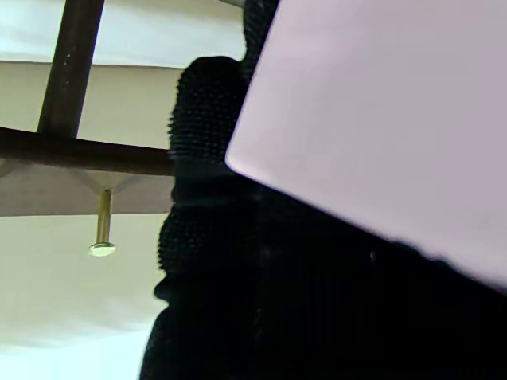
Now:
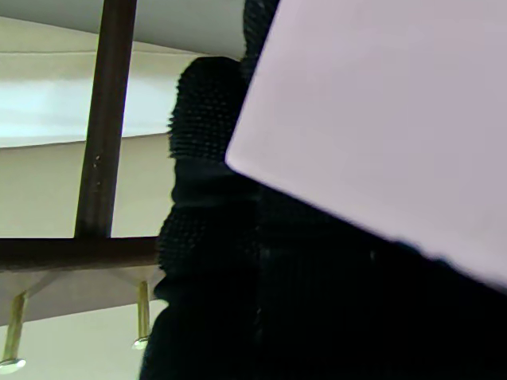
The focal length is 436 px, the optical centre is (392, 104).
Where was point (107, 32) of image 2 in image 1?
out of view
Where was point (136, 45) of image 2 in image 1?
out of view
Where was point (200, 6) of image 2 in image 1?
out of view
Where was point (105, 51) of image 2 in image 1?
out of view
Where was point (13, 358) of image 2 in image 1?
out of view
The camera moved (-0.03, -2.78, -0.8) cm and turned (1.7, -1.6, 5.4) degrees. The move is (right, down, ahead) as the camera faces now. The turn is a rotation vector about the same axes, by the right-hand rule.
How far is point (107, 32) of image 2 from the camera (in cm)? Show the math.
Same point in image 1: out of view, so can't triangulate
Depth by eye: about 22.5 cm
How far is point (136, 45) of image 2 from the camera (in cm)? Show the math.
Same point in image 1: out of view, so can't triangulate
Depth by eye: about 39.1 cm
